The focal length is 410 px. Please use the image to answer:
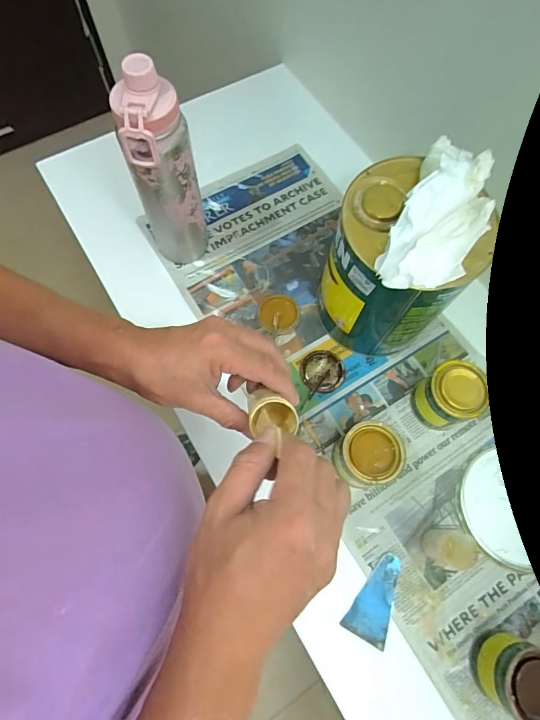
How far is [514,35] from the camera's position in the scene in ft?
1.95

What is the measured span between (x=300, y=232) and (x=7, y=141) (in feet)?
5.16

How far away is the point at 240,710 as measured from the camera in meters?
0.22

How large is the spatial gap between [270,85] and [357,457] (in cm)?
64.6

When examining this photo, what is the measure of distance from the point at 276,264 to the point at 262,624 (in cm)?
49.4

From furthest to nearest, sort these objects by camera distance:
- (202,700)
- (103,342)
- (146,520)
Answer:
1. (103,342)
2. (146,520)
3. (202,700)

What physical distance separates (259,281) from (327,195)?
191 millimetres

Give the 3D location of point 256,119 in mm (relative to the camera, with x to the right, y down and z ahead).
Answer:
(-25, -435, 741)

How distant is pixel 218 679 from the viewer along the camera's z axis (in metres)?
0.22

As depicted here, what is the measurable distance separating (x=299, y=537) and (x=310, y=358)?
0.36m

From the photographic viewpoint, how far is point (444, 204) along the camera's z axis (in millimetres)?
351

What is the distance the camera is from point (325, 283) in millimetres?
598

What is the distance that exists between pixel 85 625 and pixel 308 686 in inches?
45.74

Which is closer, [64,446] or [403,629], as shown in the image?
[64,446]

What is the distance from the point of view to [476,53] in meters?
0.61

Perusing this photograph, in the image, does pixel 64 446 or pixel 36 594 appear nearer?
pixel 36 594

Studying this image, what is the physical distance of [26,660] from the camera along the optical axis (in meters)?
0.18

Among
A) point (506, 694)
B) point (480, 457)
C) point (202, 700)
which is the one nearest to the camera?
point (202, 700)

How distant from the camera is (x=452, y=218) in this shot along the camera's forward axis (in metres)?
0.41

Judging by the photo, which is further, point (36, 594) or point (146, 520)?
point (146, 520)

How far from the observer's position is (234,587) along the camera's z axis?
22.7 cm

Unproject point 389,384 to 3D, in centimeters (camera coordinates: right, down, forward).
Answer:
(16.6, 3.4, 56.7)

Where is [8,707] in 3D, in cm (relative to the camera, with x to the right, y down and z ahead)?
(-10.5, 13.9, 16.4)
